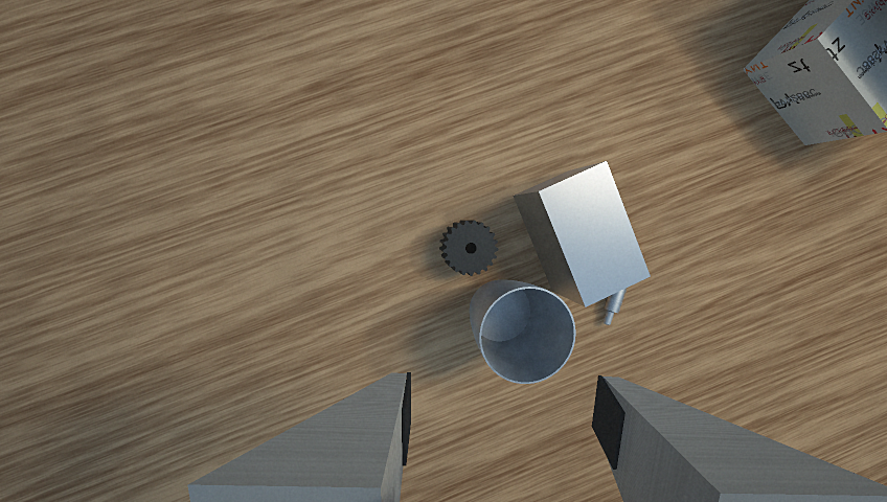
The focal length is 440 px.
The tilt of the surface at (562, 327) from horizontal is 87 deg.
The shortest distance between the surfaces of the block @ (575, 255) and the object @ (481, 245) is 2.8 centimetres.
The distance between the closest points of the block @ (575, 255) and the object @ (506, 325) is 1.4 centimetres.
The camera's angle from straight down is 8 deg.
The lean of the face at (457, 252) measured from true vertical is 90 deg.
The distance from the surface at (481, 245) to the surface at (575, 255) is 6.1 centimetres.
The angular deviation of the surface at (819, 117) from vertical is 0 deg.
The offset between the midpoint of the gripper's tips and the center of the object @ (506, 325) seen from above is 5.0 centimetres.
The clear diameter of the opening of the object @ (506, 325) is 5.5 centimetres.
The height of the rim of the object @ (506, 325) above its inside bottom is 6.5 centimetres.
